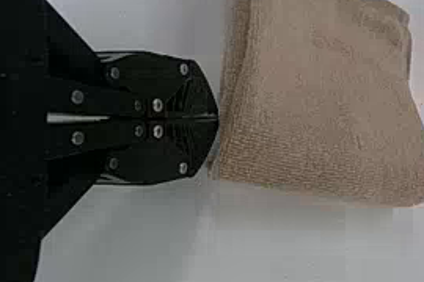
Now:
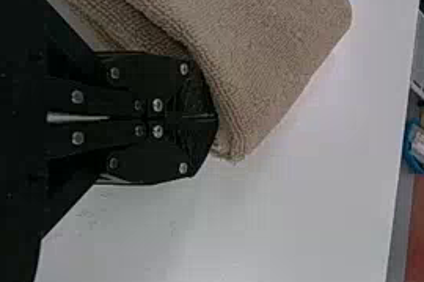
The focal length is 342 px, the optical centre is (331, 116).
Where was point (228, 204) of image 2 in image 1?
[413, 262]
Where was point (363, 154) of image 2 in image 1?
out of view
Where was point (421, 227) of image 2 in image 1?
out of view
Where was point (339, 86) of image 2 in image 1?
out of view
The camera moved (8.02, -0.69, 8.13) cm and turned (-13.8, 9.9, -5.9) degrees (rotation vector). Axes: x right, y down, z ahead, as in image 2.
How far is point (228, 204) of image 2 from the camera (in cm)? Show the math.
Match in image 1: (413, 262)
Lens distortion: small
Without the rotation = (413, 262) rotated by (13.8, -9.9, 5.9) degrees = (339, 174)
Disparity in x = 339 - 228 = 111 px
Pixels from centre = 339 - 331 = 8 px
Depth = (focal length * move right - pixels from centre * move ahead) / disparity = (342 * 8.02 - 8 * 8.13) / 111 = (2742.84 - 65.04) / 111 = 2677.8 / 111 = 24.1 cm
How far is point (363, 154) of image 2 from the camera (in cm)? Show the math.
Match in image 1: out of view, so can't triangulate
Estimated depth: about 36.2 cm
